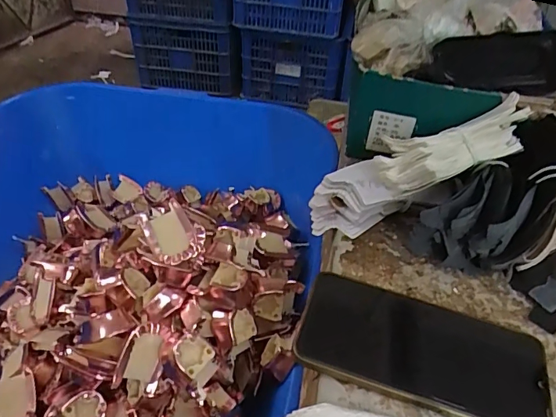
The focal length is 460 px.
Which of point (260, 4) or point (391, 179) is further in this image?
point (260, 4)

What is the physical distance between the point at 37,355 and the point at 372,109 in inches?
16.20

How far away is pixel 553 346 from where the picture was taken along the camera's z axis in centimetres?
32.8

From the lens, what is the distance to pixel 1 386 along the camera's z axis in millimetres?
418

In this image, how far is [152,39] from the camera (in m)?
1.99

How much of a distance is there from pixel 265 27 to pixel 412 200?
1.76 metres

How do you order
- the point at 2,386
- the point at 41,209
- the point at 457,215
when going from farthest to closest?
1. the point at 41,209
2. the point at 2,386
3. the point at 457,215

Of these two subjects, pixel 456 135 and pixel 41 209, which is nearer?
pixel 456 135

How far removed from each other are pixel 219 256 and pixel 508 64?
1.036 ft

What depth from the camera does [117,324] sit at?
1.208 feet

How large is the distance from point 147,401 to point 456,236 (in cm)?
28.5

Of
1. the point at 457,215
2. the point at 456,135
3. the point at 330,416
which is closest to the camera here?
the point at 330,416

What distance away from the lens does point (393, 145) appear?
0.40 m

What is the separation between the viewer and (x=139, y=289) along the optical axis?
1.360 feet

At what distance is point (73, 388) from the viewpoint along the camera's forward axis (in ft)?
1.30

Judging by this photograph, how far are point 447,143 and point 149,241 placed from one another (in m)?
0.27

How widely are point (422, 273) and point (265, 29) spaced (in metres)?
1.81

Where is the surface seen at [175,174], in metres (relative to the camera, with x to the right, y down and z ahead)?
(-0.216, -0.072, 0.964)

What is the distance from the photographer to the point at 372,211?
39.6 centimetres

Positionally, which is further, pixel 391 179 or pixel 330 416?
pixel 391 179

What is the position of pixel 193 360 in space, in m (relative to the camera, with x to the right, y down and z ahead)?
(-0.067, 0.122, 0.364)

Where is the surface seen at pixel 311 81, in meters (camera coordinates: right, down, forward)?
(0.151, -0.576, 2.065)

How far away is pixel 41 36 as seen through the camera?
2.18 metres
